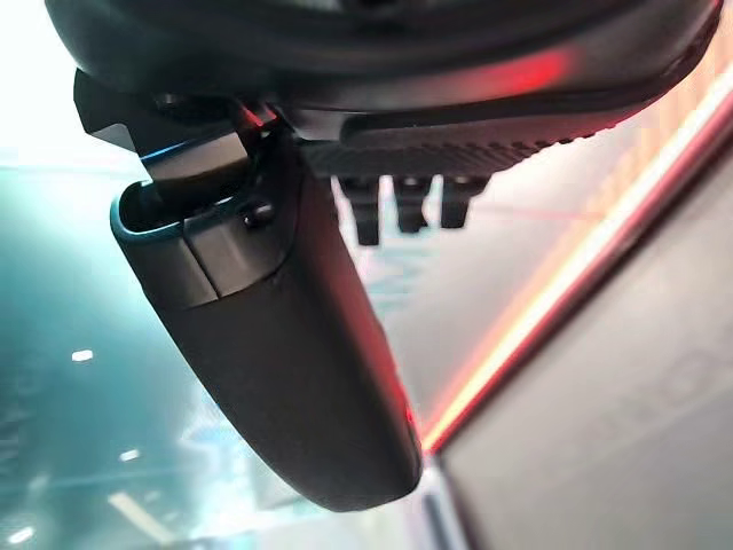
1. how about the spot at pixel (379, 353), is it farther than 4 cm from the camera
Yes.
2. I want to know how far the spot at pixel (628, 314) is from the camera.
Approx. 75.4 cm.
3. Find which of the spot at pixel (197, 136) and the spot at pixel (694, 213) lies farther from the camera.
The spot at pixel (694, 213).
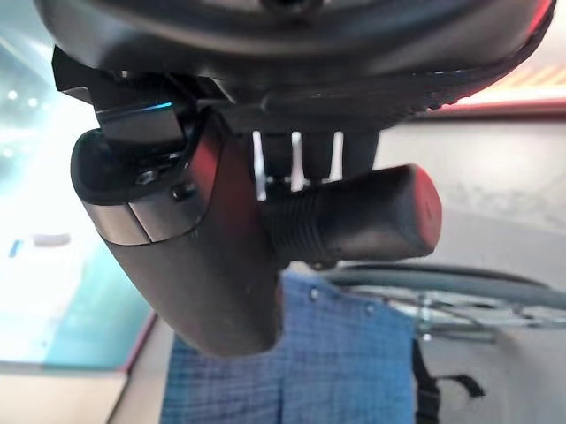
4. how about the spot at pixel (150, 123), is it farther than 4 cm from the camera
Yes.
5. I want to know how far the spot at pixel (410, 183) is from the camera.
Approx. 8.5 cm.
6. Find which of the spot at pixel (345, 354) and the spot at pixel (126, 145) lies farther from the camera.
The spot at pixel (345, 354).
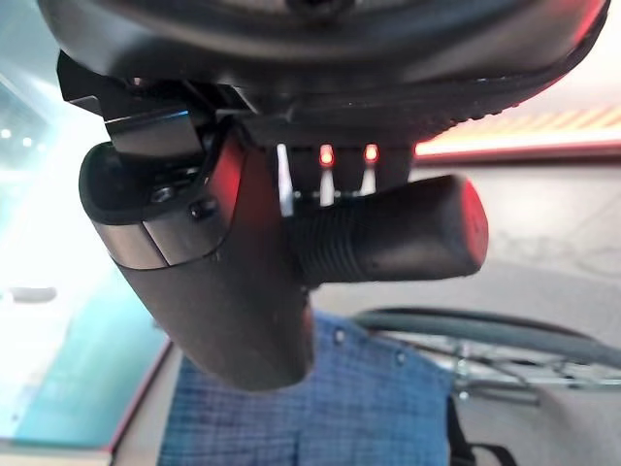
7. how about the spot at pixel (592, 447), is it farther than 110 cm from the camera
No.
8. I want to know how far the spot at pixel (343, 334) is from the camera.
Approx. 21.5 cm.
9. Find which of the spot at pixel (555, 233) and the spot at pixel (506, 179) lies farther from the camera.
The spot at pixel (506, 179).
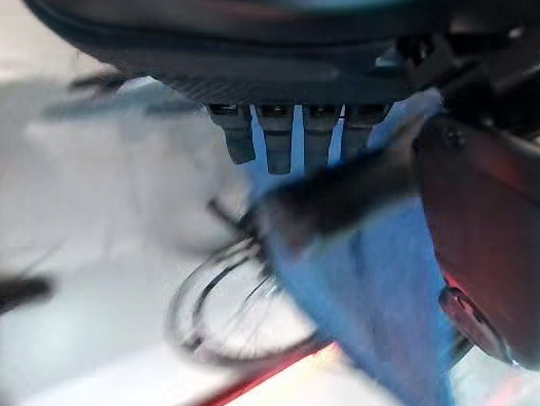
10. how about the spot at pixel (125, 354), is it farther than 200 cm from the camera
No.
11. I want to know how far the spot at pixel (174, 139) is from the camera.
Approx. 81.4 cm.
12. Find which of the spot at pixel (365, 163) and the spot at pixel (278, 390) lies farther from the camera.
The spot at pixel (278, 390).
